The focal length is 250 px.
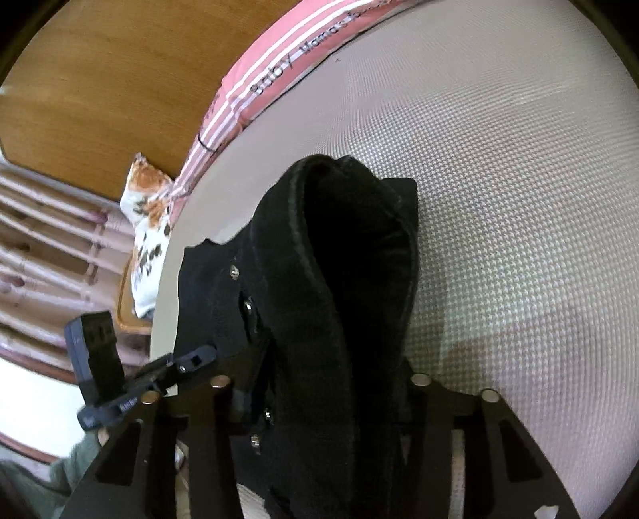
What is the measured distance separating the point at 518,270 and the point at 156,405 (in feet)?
0.497

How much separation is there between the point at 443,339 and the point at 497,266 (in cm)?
4.1

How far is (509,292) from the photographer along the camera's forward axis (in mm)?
80

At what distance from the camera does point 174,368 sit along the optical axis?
0.183 m

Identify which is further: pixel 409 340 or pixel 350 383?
pixel 409 340

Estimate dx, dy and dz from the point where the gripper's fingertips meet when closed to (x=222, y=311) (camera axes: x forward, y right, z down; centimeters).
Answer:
(7.0, -8.3, -0.1)

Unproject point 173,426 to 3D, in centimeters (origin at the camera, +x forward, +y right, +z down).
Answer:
(6.3, -5.1, 5.5)

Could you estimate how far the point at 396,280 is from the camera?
10.2cm

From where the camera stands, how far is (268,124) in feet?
1.082

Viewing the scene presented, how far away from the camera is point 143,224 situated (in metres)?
0.862

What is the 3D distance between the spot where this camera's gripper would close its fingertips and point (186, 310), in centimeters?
17.5

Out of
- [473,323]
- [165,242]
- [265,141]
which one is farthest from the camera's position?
[165,242]

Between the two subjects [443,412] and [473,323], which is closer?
[443,412]

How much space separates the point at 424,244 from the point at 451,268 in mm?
20

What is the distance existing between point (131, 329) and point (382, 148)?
3.848ft

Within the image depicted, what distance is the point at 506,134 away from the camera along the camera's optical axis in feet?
0.296

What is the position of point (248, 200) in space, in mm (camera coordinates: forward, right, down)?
(291, -87, -88)

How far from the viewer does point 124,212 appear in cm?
87.3

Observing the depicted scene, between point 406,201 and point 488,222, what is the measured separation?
0.145 ft

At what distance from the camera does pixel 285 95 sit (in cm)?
32.4

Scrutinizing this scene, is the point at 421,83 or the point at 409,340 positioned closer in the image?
the point at 409,340

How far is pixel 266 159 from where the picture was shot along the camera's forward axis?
0.290 metres

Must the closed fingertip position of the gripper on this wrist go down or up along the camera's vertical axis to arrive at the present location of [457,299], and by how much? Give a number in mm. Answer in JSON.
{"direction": "up", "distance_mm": 23}

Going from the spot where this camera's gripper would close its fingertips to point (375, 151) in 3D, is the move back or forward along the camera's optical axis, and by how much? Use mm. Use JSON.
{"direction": "forward", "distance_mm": 31}

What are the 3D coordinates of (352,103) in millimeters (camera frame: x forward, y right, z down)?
(197, 33, -162)

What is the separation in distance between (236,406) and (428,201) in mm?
132

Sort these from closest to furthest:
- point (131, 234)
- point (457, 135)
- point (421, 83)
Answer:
point (457, 135) → point (421, 83) → point (131, 234)
